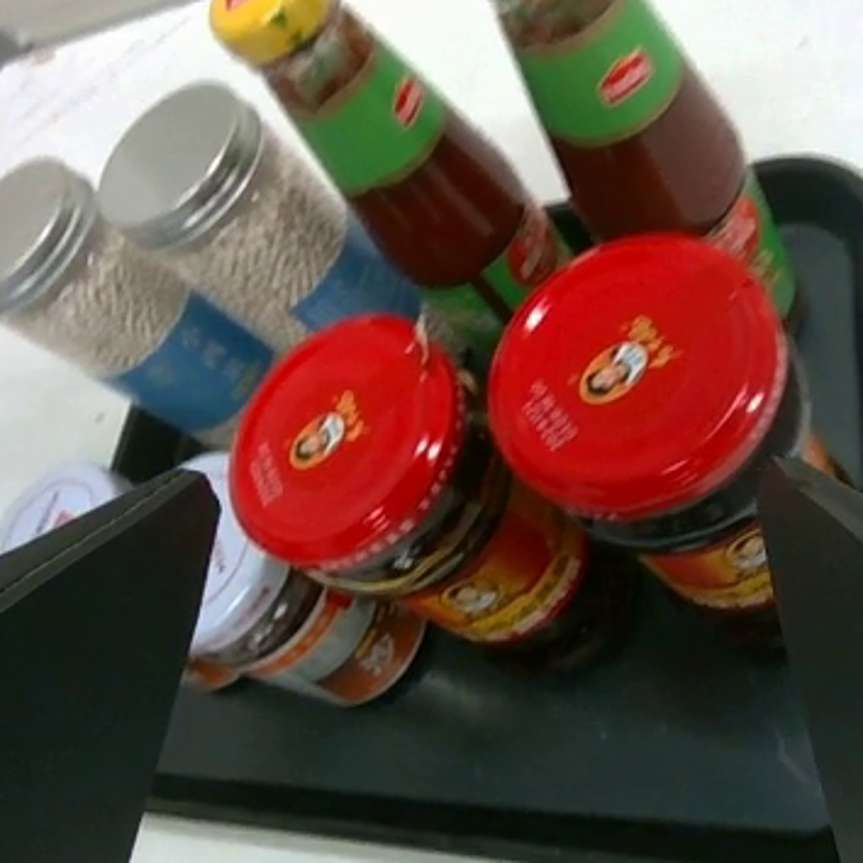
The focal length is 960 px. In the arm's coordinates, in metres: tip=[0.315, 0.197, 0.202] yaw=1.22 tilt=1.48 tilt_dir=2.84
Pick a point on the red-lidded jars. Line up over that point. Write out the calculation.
Red-lidded jars: pixel (639, 383)
Going straight down, the gripper lands at: (778, 733)
Gap right in the image ≈ 0.012 m, ignoring height (the point only appears left of the landing spot because of the viewpoint)
Gap up in the image ≈ 0.041 m
Image right, in the arm's axes = (cos(yaw), sin(yaw)) = (cos(1.22), sin(1.22)) = (0.344, 0.939)
Image up, in the arm's axes = (-sin(yaw), cos(yaw)) = (-0.939, 0.344)
Move = gap right * image right + gap up * image up = 0.012 * (0.344, 0.939) + 0.041 * (-0.939, 0.344) = (-0.034, 0.025) m
Goal = tip + move = (0.315, 0.197) + (-0.034, 0.025) = (0.281, 0.222) m
Distance to move = sqrt((-0.034)^2 + 0.025^2) = 0.042 m
Lined up before the move (within 0.02 m)? 0.042 >= 0.02, so no
